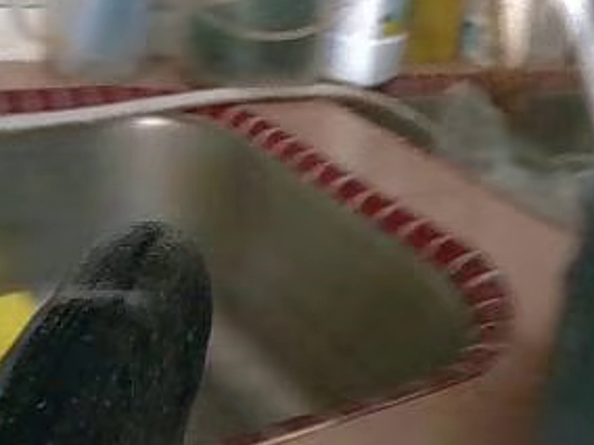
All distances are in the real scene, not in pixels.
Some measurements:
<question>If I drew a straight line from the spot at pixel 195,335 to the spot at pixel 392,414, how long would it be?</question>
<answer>About 0.186m</answer>
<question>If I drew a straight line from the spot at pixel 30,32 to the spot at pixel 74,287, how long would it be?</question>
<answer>About 0.526m</answer>
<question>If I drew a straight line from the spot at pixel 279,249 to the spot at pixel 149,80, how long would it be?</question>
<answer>About 0.156m</answer>
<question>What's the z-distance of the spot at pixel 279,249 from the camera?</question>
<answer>About 0.505m</answer>
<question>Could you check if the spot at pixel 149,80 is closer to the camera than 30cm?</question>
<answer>No</answer>
